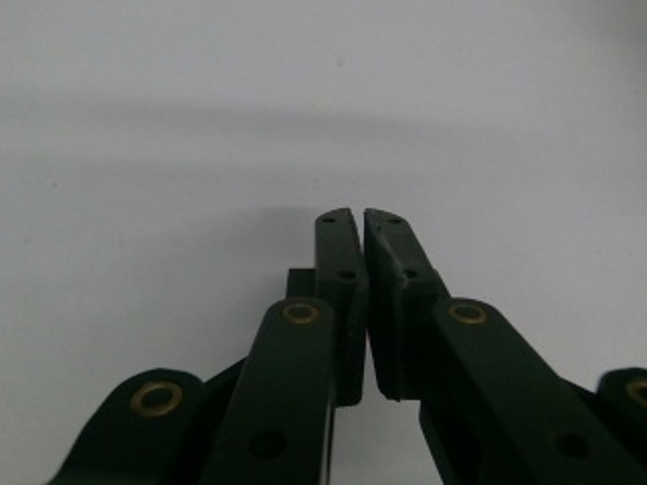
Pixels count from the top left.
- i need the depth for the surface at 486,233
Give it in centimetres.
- Depth: 14.1 cm.
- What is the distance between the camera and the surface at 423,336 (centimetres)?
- Looks like 7.9 cm.
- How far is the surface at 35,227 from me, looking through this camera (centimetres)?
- 11.2 cm or so.
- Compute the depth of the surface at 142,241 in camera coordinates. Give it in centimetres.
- Its depth is about 11.7 cm.
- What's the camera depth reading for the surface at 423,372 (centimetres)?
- Estimated at 8.0 cm.
